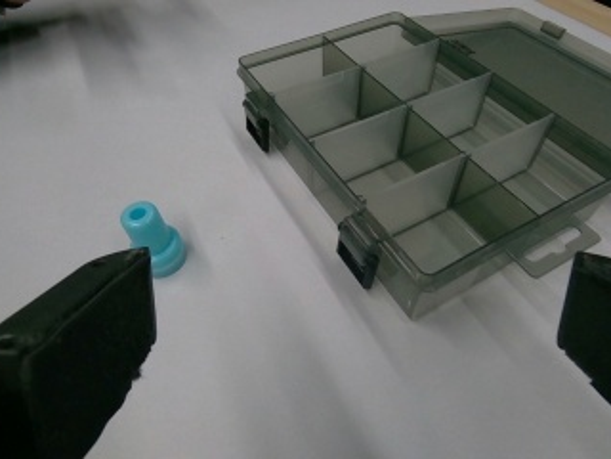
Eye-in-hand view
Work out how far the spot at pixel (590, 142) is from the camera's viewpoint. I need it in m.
0.210 metres
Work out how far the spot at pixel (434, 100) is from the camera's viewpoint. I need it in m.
0.243 metres
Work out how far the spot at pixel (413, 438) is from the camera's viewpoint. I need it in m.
0.165 metres
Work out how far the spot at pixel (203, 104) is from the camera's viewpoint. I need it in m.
0.316 metres
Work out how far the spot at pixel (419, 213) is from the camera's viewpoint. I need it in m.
0.224 metres
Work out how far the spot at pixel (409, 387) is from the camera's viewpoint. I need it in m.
0.177 metres
